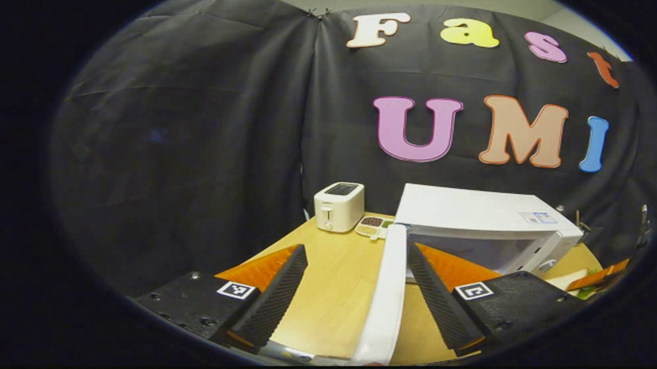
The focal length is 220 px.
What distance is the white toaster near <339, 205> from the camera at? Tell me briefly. Close to 64 centimetres.
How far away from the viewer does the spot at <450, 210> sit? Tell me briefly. About 35 centimetres.
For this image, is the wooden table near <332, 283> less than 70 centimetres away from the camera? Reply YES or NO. YES.
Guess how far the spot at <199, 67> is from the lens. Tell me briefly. It's about 45 centimetres away.
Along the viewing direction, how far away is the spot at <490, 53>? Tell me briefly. The camera is 42 centimetres from the spot at <490, 53>.
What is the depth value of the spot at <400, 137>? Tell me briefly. The spot at <400, 137> sits about 69 centimetres away.
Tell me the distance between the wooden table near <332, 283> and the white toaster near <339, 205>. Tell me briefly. About 27 centimetres, straight-line.
